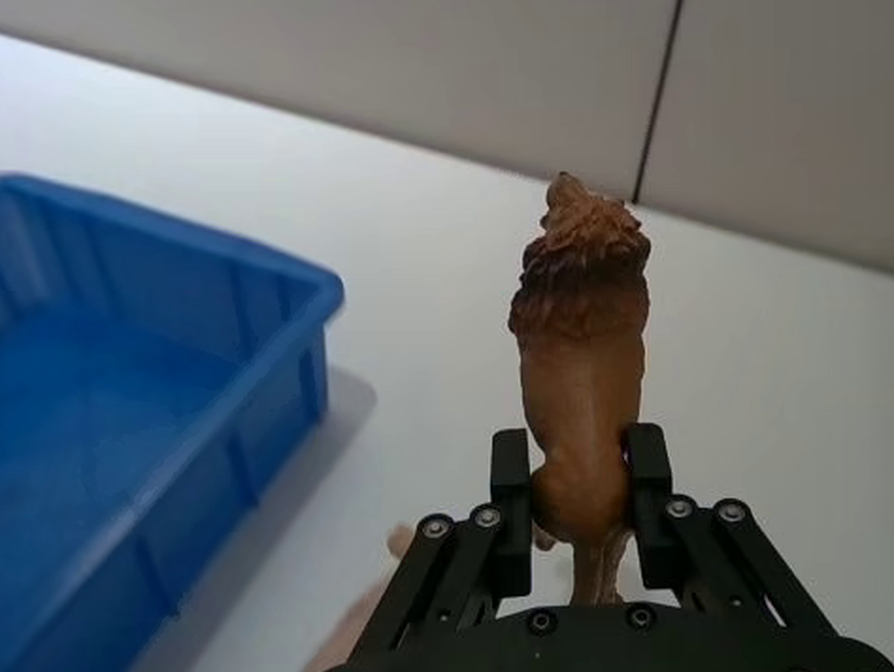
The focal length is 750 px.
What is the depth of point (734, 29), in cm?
43.0
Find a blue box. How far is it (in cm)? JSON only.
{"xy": [108, 372], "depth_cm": 33.6}
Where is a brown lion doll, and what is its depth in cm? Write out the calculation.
Location: (581, 350)
Edge pixels: (521, 384), (640, 394)
Apparent span = sqrt((640 - 521)^2 + (394 - 384)^2) = 119 px
Physical span ≈ 2.7 cm
Distance from the camera = focal length * physical span / apparent span = 750 * 2.7 / 119 = 17.0 cm
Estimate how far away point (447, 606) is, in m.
0.12
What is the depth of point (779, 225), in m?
0.49
